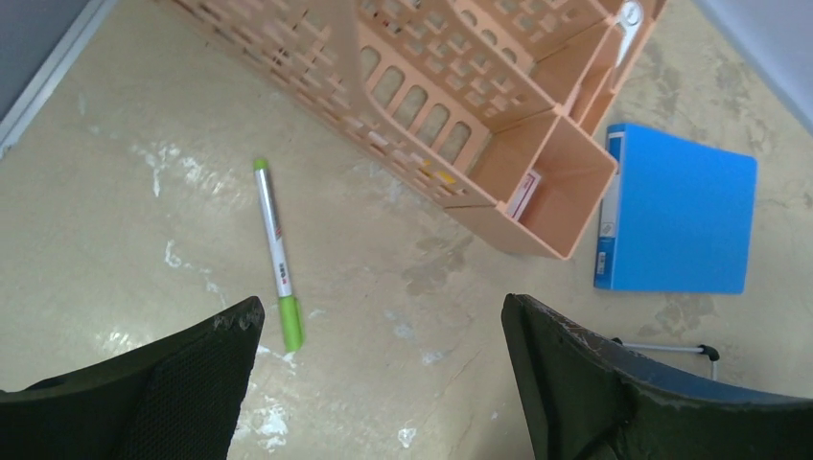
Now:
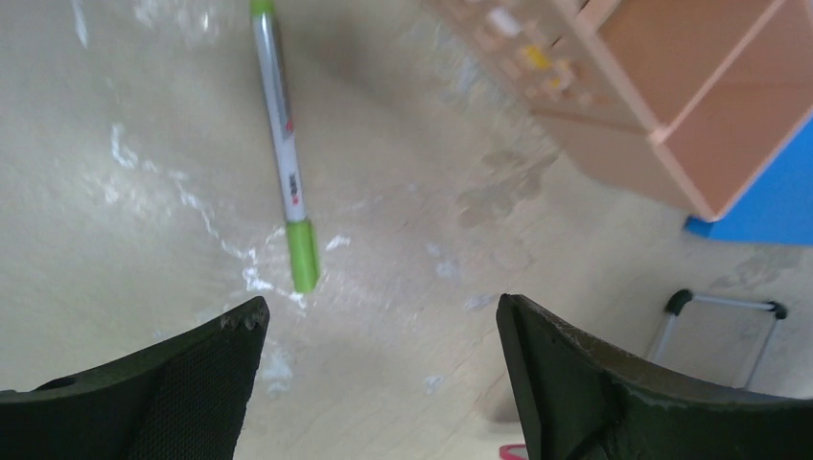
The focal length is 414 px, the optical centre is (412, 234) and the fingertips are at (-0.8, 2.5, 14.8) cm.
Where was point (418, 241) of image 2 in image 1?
[377, 308]
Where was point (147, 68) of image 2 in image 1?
[191, 205]
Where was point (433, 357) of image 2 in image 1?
[404, 410]
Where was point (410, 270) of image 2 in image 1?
[374, 333]
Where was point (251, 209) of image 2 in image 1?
[254, 291]
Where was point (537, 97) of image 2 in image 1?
[441, 198]
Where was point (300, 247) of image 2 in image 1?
[288, 316]
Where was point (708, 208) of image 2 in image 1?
[560, 255]
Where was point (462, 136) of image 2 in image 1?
[398, 230]
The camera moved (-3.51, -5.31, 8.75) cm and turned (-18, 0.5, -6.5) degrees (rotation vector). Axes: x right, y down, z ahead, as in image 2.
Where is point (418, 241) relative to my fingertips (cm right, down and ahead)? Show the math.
Same point in image 1: (377, 308)
Lens distortion: small
Corrected for the turn = (377, 308) rotated by (18, -0.5, 6.5) degrees = (373, 172)
Disparity in y = 172 - 241 = -69 px
Pixels from centre = 172 - 234 = -62 px
Depth = (focal length * move down - pixels from centre * move ahead) / disparity = (414 * (-5.31) - (-62) * 8.75) / (-69) = (-2198.34 - (-542.5)) / (-69) = -1655.84 / (-69) = 24.0 cm
Right of the camera = (x - centre x) * depth / focal length = (418 - 412) * 24.0 / 414 = 0.3 cm
Down from the camera = (y - centre y) * depth / focal length = (241 - 234) * 24.0 / 414 = 0.4 cm
From the fingertips = (right, down, depth) - fingertips = (0.3, 0.4, 24.0) - (-0.8, 2.5, 14.8) = (1.1, -2.1, 9.2) cm
Between the fingers? no
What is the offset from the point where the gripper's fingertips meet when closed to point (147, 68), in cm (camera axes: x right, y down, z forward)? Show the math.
Same point in image 1: (191, 205)
Lens distortion: small
Corrected for the turn = (191, 205) rotated by (18, -0.5, 6.5) degrees = (180, 38)
Disparity in x = 180 - 147 = 33 px
Pixels from centre = 180 - 412 = -232 px
Depth = (focal length * move right - pixels from centre * move ahead) / disparity = (414 * (-3.51) - (-232) * 8.75) / 33 = (-1453.14 - (-2030)) / 33 = 576.86 / 33 = 17.5 cm
Right of the camera ~ -11.4 cm
Down from the camera ~ -7.2 cm
From the fingertips = (right, down, depth) - fingertips = (-11.4, -7.2, 17.5) - (-0.8, 2.5, 14.8) = (-10.6, -9.7, 2.7) cm
Between the fingers? no
